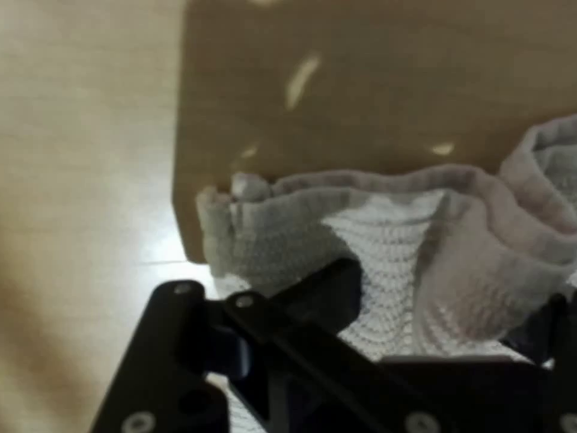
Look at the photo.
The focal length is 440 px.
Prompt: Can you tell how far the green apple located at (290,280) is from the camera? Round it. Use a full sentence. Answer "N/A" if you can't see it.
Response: N/A

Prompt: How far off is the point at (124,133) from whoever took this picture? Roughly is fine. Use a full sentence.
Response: Seen from the camera, the point at (124,133) lies at a depth of 126mm.

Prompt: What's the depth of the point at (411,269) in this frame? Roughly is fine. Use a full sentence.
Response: The point at (411,269) sits 145mm from the camera.

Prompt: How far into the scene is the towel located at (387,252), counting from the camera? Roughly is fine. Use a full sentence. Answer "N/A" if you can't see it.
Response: Measured from the camera, the towel located at (387,252) is 141mm away.

